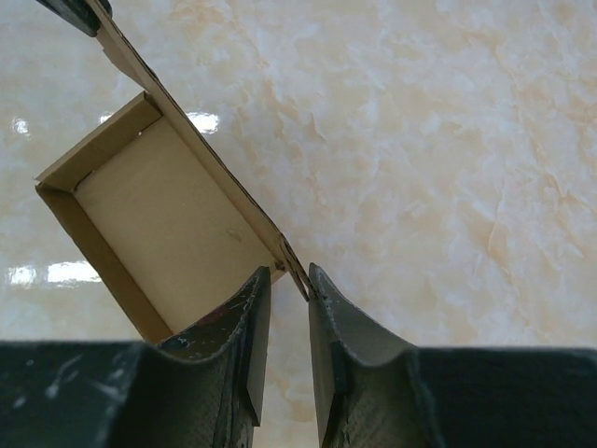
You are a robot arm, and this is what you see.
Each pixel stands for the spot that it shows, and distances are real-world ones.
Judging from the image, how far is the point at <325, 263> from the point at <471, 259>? 12.7 centimetres
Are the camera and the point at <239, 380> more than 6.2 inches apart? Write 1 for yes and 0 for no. 0
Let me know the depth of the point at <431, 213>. 30.6 centimetres
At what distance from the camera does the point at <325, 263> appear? 28.2 centimetres
